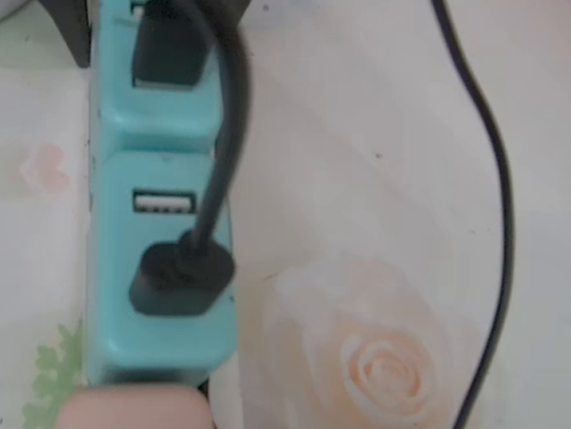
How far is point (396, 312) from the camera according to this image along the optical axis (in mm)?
209

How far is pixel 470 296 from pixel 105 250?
0.167 meters

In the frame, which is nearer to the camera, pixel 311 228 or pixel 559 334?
pixel 311 228

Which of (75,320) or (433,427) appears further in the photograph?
(433,427)

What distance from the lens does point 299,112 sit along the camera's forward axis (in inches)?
8.60

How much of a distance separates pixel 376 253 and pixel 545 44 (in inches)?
5.45

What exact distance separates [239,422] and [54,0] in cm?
12.7

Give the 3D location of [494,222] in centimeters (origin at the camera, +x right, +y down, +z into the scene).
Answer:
(7.7, 0.4, 24.2)

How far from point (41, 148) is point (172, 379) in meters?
0.106

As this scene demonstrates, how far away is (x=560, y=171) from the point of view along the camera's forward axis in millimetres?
267

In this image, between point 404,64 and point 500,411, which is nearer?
point 500,411

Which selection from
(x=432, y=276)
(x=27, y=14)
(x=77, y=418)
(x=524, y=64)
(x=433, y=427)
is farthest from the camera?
(x=524, y=64)

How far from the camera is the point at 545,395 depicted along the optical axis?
0.742ft

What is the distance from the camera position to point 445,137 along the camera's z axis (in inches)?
9.69

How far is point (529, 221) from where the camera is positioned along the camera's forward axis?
250 millimetres

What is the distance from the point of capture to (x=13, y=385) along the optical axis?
14.1cm

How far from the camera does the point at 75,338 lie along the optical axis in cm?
15.3

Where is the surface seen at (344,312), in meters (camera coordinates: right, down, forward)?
(0.018, 0.033, 0.199)

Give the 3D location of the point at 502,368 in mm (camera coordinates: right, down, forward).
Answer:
(75, 53, 222)

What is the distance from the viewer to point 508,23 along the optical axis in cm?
28.4

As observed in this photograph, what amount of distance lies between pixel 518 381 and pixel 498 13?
15.3 cm

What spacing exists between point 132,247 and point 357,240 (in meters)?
0.129

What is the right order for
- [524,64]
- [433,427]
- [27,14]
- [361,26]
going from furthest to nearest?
1. [524,64]
2. [361,26]
3. [433,427]
4. [27,14]
